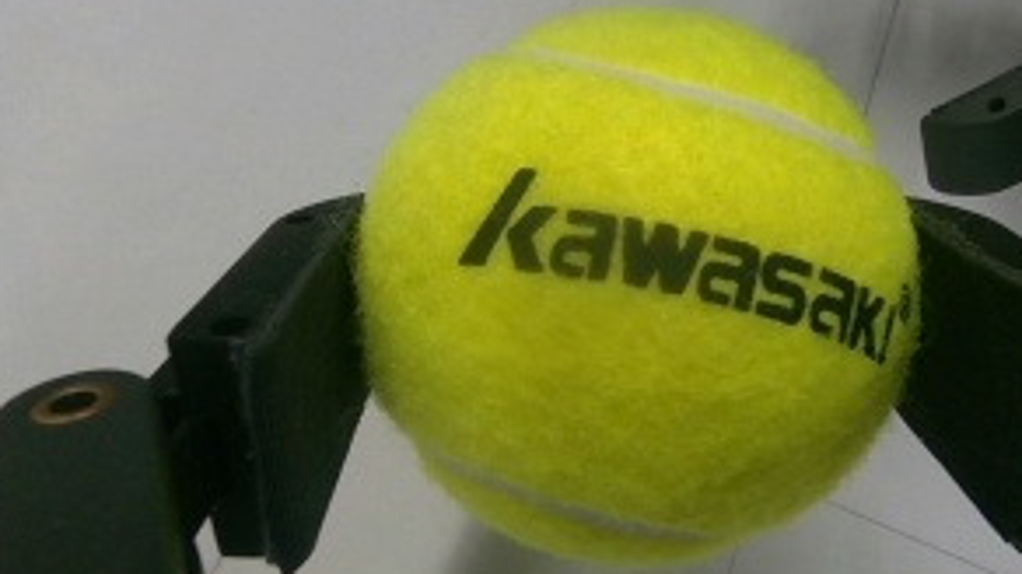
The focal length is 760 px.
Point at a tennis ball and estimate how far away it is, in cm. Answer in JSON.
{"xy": [635, 246], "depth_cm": 6.1}
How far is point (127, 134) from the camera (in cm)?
19.0
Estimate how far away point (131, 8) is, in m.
0.21
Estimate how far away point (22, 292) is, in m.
0.17
